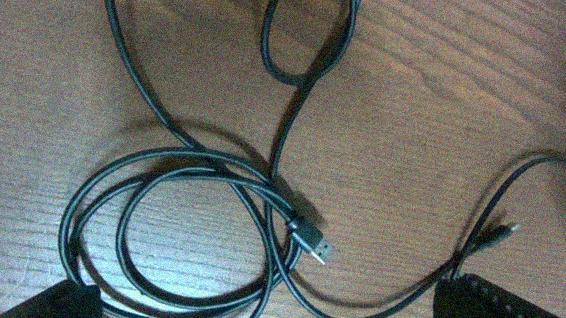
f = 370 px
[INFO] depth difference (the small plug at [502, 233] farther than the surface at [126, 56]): 93 millimeters.
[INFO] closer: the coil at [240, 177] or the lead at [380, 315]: The coil.
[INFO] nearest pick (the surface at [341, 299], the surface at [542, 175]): The surface at [341, 299].
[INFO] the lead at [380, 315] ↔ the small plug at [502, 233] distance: 116 millimeters.
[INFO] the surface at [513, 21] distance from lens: 283 millimeters.
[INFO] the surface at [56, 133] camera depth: 193 millimeters.
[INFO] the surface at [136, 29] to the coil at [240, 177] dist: 101 millimeters.
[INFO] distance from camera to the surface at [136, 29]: 202 millimeters.
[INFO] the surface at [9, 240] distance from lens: 190 millimeters.
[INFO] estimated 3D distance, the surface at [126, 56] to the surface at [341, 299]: 205 millimeters.
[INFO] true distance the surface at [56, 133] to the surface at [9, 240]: 62 millimeters.
